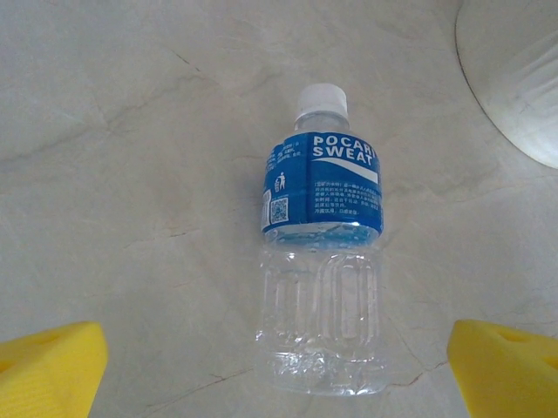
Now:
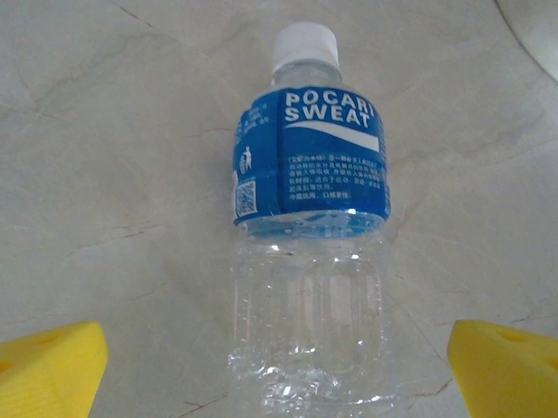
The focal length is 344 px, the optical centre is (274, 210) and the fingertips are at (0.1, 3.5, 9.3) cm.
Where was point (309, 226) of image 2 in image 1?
[327, 233]
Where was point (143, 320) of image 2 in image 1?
[182, 304]
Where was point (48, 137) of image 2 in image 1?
[115, 151]
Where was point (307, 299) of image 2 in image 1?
[324, 286]
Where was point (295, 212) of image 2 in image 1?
[318, 222]
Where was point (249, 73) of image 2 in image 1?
[273, 114]
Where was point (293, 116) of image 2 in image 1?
[319, 152]
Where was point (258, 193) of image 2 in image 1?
[290, 207]
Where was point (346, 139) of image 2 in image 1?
[356, 173]
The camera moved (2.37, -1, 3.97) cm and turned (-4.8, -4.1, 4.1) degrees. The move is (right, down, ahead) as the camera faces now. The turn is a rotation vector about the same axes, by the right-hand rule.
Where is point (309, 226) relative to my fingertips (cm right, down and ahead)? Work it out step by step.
Match in image 1: (327, 233)
Lens distortion: small
Without the rotation = (327, 233) rotated by (4.8, 4.1, -4.1) degrees = (353, 199)
Disparity in x = 353 - 309 = 44 px
Pixels from centre = 353 - 274 = 79 px
Depth = (focal length * move right - pixels from centre * move ahead) / disparity = (344 * 2.37 - 79 * 3.97) / 44 = (815.28 - 313.63) / 44 = 501.65 / 44 = 11.4 cm
Right of the camera = (x - centre x) * depth / focal length = (309 - 274) * 11.4 / 344 = 1.2 cm
Down from the camera = (y - centre y) * depth / focal length = (226 - 210) * 11.4 / 344 = 0.5 cm
Offset = (right, down, depth) - fingertips = (1.2, 0.5, 11.4) - (0.1, 3.5, 9.3) = (1.1, -3.0, 2.1) cm
Is that point where the fingertips would close? no
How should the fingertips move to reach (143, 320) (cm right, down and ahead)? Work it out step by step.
Match in image 1: (182, 304)
Lens distortion: small
Without the rotation = (182, 304) rotated by (4.8, 4.1, -4.1) degrees = (215, 278)
Disparity in x = 215 - 143 = 72 px
Pixels from centre = 215 - 274 = -59 px
Depth = (focal length * move right - pixels from centre * move ahead) / disparity = (344 * 2.37 - (-59) * 3.97) / 72 = (815.28 - (-234.23)) / 72 = 1049.51 / 72 = 14.6 cm
Right of the camera = (x - centre x) * depth / focal length = (143 - 274) * 14.6 / 344 = -5.6 cm
Down from the camera = (y - centre y) * depth / focal length = (320 - 210) * 14.6 / 344 = 4.7 cm
Offset = (right, down, depth) - fingertips = (-5.6, 4.7, 14.6) - (0.1, 3.5, 9.3) = (-5.7, 1.2, 5.3) cm
Is that point where the fingertips would close? no
